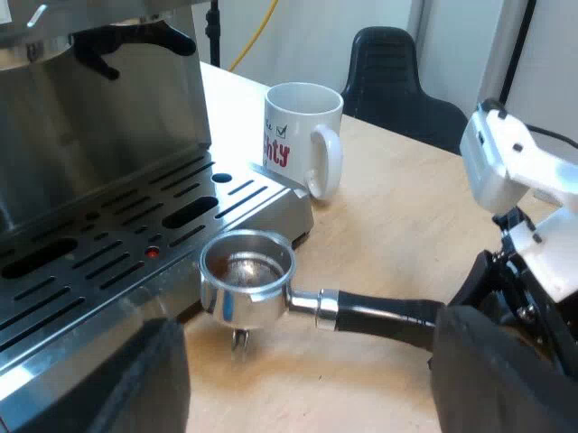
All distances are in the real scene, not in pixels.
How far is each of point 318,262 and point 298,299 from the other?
150mm

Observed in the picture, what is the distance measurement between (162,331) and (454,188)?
55.6 cm

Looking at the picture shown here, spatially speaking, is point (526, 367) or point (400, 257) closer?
point (526, 367)

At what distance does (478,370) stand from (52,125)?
386 mm

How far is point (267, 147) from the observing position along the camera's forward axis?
22.41 inches

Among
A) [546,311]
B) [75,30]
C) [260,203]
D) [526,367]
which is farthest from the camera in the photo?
[260,203]

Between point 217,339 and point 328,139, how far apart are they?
0.219 m

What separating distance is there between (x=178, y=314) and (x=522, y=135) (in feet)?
0.840

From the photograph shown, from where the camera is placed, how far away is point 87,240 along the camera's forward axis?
407mm

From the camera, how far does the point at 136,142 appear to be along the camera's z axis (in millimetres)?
474

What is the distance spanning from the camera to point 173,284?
385mm

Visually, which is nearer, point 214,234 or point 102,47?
point 102,47

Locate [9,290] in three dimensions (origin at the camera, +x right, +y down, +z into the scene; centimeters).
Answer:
(-18.7, 3.9, 35.9)

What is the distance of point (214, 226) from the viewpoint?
431 millimetres

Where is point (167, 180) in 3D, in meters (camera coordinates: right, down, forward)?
(-0.113, -0.044, 0.481)

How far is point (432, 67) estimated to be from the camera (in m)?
1.335

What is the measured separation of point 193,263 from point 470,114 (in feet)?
3.580

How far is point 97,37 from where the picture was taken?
1.204 feet

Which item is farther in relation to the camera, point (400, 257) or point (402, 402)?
point (400, 257)

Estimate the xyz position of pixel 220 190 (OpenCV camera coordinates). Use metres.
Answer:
(-0.066, -0.034, 0.474)

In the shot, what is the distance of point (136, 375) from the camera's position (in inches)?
3.52

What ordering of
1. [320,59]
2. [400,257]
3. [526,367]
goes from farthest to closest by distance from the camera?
[320,59] → [400,257] → [526,367]

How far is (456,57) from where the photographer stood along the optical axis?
1.287m
